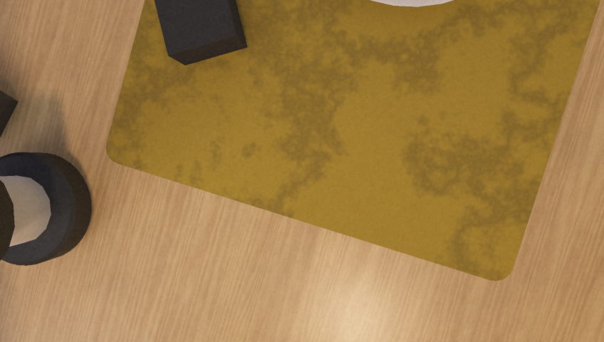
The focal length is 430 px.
Q: What's the distance between the spot at pixel [256, 261] and the spot at pixel [382, 92]? (in meters) Number only.
A: 0.216
Q: How far from the spot at pixel [90, 206] is the spot at pixel [96, 147]? (in meters) Number only.
A: 0.064
Q: Work out how far the spot at pixel [474, 48] is from the spot at pixel [63, 206]. (in meters) Number only.
A: 0.437
Q: Under 0.2 m from the camera, the spot at pixel [96, 147]? Reply YES or NO.
A: NO
Q: The spot at pixel [256, 261] is how far from the camera? (in meters) Number only.
A: 0.453
Q: What's the distance from my viewpoint to the spot at pixel [354, 33]? (in meters) Number only.
A: 0.435
Q: In this picture, how far from the camera is the spot at pixel [474, 48]? (in meters) Number only.
A: 0.423
